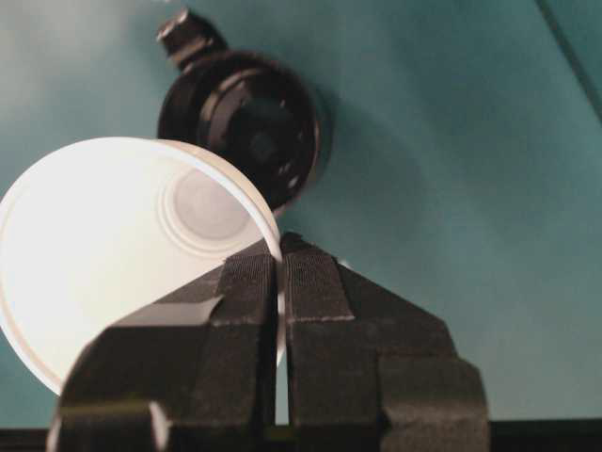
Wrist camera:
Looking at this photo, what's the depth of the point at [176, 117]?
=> 27.7 cm.
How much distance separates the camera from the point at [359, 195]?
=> 32.3 cm.
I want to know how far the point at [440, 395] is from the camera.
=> 7.8 cm.
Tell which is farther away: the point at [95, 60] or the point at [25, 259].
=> The point at [95, 60].
